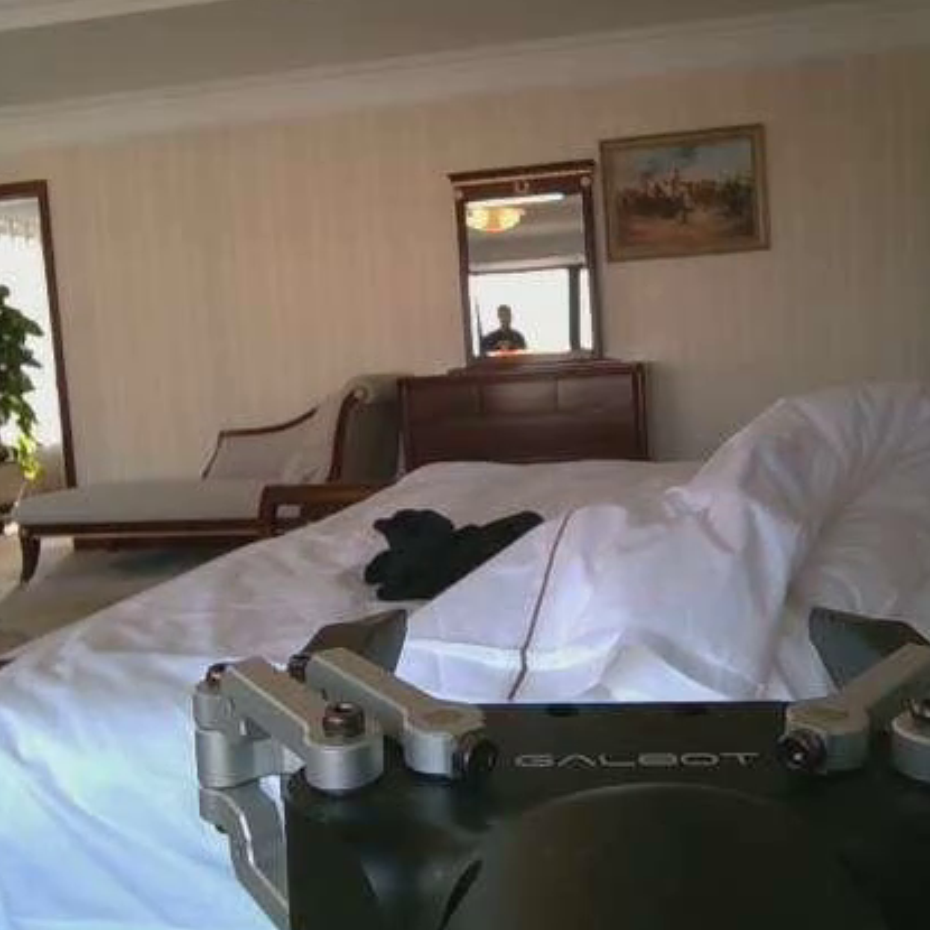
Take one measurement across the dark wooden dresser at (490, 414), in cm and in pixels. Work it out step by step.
Physical span ≈ 112.7 cm
Endpoints: (402, 418), (644, 408)
Span in pixels = sqrt((644 - 402)^2 + (418 - 408)^2) = 242 px
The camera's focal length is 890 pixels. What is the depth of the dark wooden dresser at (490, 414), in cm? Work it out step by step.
Depth = focal length * physical span / span in pixels = 890 * 112.7 / 242 = 414.5 cm
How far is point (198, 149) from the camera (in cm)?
466.0
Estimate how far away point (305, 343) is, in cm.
466.5
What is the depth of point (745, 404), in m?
4.345
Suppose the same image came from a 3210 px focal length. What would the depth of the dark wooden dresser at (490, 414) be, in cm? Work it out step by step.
Depth = focal length * physical span / span in pixels = 3210 * 112.7 / 242 = 1494.9 cm
